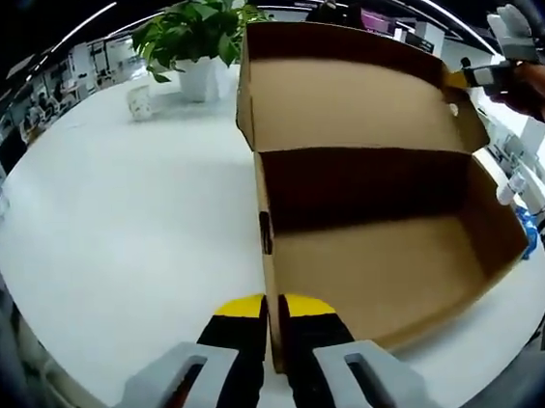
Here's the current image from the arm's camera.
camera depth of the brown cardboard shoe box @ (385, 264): 18.0 cm
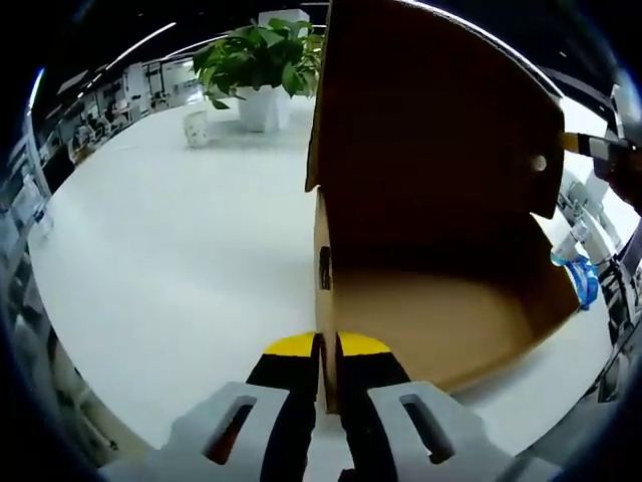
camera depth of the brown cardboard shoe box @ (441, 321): 16.6 cm
